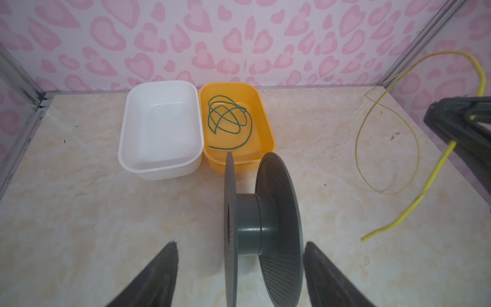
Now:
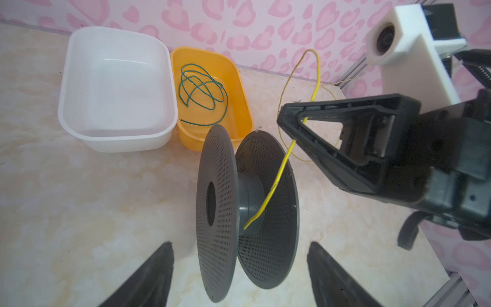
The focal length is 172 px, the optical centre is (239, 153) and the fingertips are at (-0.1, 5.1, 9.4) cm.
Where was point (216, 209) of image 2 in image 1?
[230, 228]
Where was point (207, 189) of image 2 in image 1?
[227, 210]
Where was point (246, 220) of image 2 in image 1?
[259, 240]
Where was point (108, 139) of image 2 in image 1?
[151, 170]
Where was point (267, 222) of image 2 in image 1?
[281, 242]
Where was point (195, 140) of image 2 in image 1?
[219, 164]
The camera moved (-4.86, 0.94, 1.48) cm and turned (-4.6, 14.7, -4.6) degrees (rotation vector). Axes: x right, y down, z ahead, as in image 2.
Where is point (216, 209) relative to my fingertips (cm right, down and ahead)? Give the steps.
Match in image 1: (230, 228)
Lens distortion: small
Without the rotation = (230, 228) rotated by (4.6, -14.7, 4.6) degrees = (179, 213)
Parallax in x = 179 - 216 = -37 px
Pixels from centre = 179 - 239 = -60 px
Depth = (focal length × move right - pixels from centre × move ahead) / parallax = (172 × (-4.86) - (-60) × 1.48) / (-37) = (-835.92 - (-88.8)) / (-37) = -747.12 / (-37) = 20.2 cm
Right of the camera ≈ -2.6 cm
Down from the camera ≈ 6.1 cm
Offset = (right, down, depth) - fingertips = (-2.6, 6.1, 20.2) - (-0.1, 5.1, 9.4) = (-2.5, 1.0, 10.8) cm
Between the fingers? no
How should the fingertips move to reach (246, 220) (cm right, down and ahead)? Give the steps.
Match in image 1: (259, 240)
Lens distortion: small
Without the rotation = (259, 240) rotated by (4.6, -14.7, 4.6) degrees = (208, 223)
Parallax in x = 208 - 246 = -38 px
Pixels from centre = 208 - 239 = -31 px
Depth = (focal length × move right - pixels from centre × move ahead) / parallax = (172 × (-4.86) - (-31) × 1.48) / (-38) = (-835.92 - (-45.88)) / (-38) = -790.04 / (-38) = 20.8 cm
Right of the camera ≈ 0.9 cm
Down from the camera ≈ 7.6 cm
Offset = (right, down, depth) - fingertips = (0.9, 7.6, 20.8) - (-0.1, 5.1, 9.4) = (1.0, 2.5, 11.4) cm
Between the fingers? no
